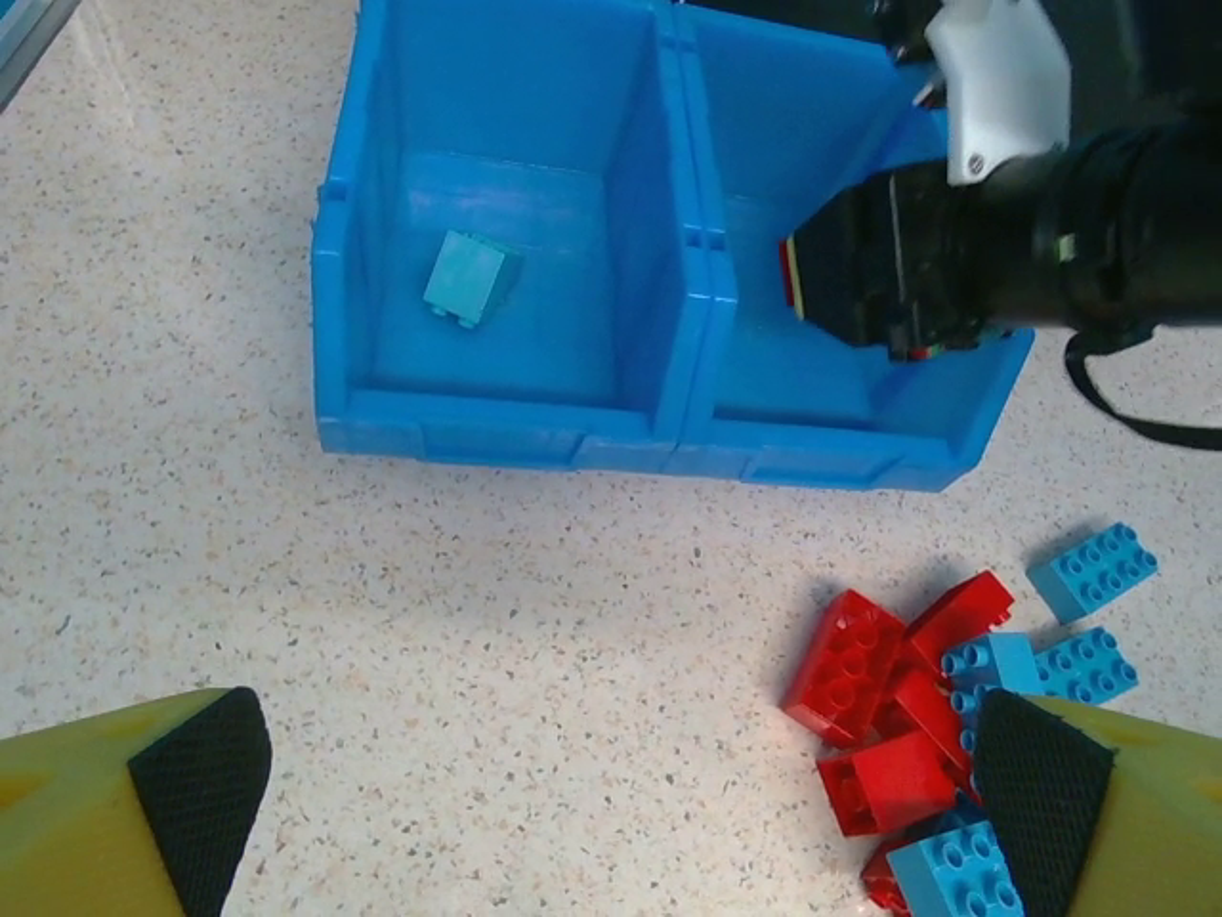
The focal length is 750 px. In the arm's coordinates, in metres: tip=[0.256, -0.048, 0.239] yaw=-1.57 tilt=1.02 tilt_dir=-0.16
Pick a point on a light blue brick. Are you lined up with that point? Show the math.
Light blue brick: at (466, 279)
Where the gripper would land if it went straight down: (476, 834)
Error right in the picture: about -0.034 m
Error up in the picture: about 0.249 m
Picture right, in the arm's axes = (cos(yaw), sin(yaw)) = (cos(-1.57), sin(-1.57)) = (0.001, -1.000)
Picture up, in the arm's axes = (-sin(yaw), cos(yaw)) = (1.000, 0.001)
Move = error right * picture right + error up * picture up = -0.034 * (0.001, -1.000) + 0.249 * (1.000, 0.001) = (0.249, 0.034) m
Target = tip + move = (0.256, -0.048) + (0.249, 0.034) = (0.505, -0.014) m
Distance to move = sqrt(0.249^2 + 0.034^2) = 0.251 m
Lined up (within 0.02 m)? 0.251 >= 0.02, so no
